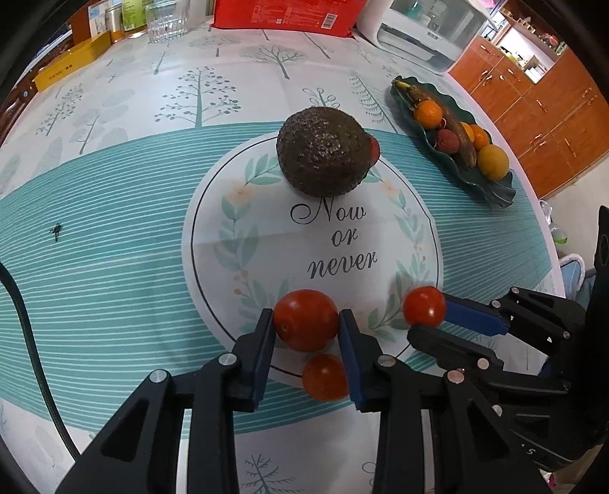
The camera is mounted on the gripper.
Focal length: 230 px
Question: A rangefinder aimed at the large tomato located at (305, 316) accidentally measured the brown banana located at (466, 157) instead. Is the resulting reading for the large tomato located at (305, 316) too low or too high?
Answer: Too high

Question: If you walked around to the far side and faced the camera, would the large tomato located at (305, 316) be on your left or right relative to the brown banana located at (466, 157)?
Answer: Right

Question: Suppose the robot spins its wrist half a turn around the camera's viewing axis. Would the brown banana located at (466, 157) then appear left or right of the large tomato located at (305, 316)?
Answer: Left

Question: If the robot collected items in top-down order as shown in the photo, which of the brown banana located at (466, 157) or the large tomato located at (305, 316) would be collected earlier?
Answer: The brown banana

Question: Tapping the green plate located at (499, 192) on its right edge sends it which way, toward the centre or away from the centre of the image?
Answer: Toward the centre

